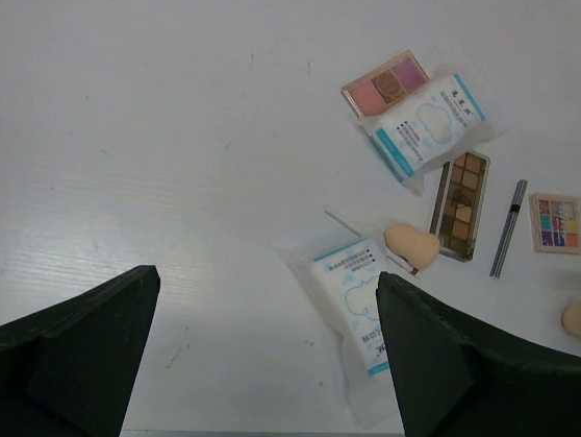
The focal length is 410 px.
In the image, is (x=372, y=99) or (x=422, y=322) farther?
(x=372, y=99)

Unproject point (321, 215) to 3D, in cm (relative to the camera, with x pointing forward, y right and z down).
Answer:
(42.5, 3.2, -0.3)

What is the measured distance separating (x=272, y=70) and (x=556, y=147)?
376 millimetres

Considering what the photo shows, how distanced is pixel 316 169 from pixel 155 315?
215mm

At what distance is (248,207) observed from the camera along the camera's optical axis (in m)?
0.407

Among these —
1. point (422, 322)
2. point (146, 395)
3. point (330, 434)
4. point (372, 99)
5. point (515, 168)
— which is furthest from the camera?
point (515, 168)

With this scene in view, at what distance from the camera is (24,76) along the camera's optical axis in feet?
1.237

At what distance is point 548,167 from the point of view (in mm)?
519

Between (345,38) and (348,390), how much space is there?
0.385 m

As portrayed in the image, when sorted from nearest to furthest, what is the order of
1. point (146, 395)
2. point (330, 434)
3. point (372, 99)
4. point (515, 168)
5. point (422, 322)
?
1. point (422, 322)
2. point (146, 395)
3. point (330, 434)
4. point (372, 99)
5. point (515, 168)

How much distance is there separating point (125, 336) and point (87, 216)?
0.285m

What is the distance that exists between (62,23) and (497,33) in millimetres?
515

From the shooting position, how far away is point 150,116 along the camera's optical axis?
400mm

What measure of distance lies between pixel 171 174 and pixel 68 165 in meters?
0.092

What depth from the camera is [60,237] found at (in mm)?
356

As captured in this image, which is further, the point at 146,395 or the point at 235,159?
the point at 235,159

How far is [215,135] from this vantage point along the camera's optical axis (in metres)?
0.413

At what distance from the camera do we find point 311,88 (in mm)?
453

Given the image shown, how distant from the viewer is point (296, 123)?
0.439m

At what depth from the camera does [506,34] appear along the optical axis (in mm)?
547

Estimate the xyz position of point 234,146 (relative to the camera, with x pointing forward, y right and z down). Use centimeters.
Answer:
(41.6, -5.7, -7.3)

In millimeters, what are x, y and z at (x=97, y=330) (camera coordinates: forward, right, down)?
(99, -48, 28)

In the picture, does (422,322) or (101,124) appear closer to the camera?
(422,322)
